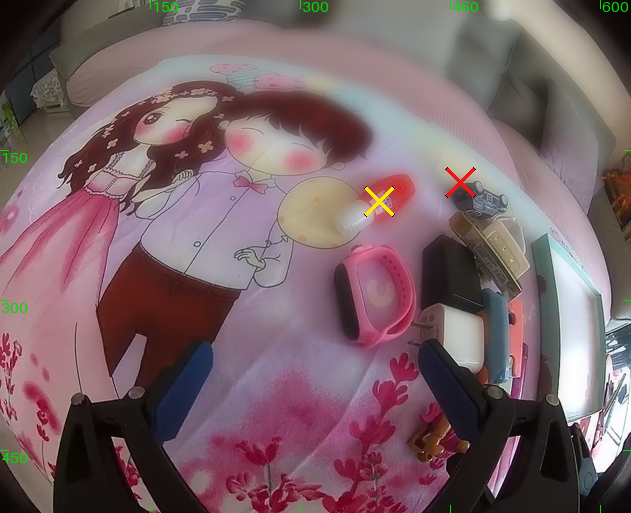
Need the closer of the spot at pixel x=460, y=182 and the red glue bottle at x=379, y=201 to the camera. the red glue bottle at x=379, y=201
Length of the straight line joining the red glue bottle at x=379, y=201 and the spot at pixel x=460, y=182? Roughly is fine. 6 inches
